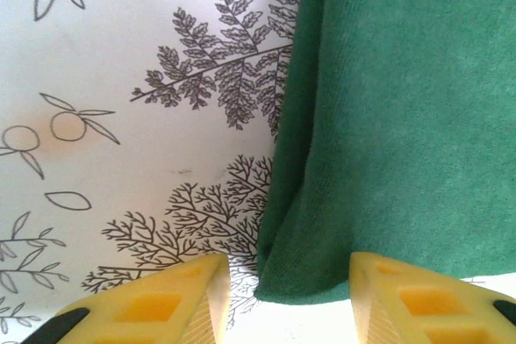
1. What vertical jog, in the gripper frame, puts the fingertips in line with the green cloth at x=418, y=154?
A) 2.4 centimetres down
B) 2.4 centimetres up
B
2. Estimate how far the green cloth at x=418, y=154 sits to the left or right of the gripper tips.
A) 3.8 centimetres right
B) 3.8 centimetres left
A
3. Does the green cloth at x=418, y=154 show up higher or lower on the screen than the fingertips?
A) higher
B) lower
A
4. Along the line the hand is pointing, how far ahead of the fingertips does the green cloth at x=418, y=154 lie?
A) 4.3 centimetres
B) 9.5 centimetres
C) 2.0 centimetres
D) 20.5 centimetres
C
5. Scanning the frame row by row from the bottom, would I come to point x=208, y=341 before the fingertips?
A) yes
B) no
A
